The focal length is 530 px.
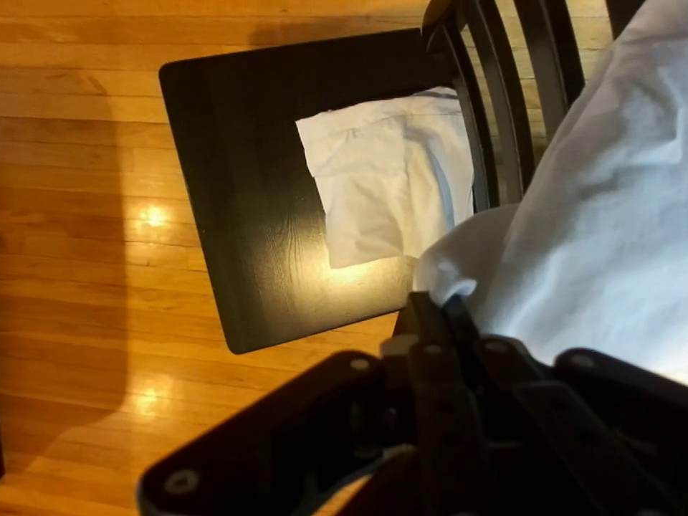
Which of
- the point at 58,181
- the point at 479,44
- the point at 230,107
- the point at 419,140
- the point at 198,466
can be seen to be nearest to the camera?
the point at 198,466

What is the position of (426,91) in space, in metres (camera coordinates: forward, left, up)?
(0.771, -0.120, 0.244)

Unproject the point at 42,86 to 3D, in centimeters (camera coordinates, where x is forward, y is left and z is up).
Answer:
(139.2, 79.6, 45.4)

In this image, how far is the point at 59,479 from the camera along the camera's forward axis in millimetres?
1657

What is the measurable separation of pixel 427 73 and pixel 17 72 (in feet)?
3.888

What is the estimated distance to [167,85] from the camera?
854 millimetres

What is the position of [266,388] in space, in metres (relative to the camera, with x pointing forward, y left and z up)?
(1.461, 0.217, -0.363)

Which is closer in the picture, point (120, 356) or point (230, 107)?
point (230, 107)

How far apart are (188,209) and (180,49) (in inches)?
15.62

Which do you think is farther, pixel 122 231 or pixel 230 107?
pixel 122 231

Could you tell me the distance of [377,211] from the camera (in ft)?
2.556

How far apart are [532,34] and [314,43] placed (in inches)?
18.09

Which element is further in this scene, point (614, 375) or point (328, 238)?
point (328, 238)

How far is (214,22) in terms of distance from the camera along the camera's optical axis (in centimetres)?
127.2

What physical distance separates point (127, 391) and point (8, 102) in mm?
867

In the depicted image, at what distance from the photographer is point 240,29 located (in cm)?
126.5

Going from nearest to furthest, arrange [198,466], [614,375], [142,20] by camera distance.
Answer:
[198,466], [614,375], [142,20]

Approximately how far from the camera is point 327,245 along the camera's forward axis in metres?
0.840

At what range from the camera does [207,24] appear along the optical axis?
1276 mm

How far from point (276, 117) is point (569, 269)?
72.6 centimetres

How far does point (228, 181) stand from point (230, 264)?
0.139 m

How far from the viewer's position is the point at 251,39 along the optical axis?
1.265 meters

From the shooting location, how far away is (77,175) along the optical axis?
1.428m
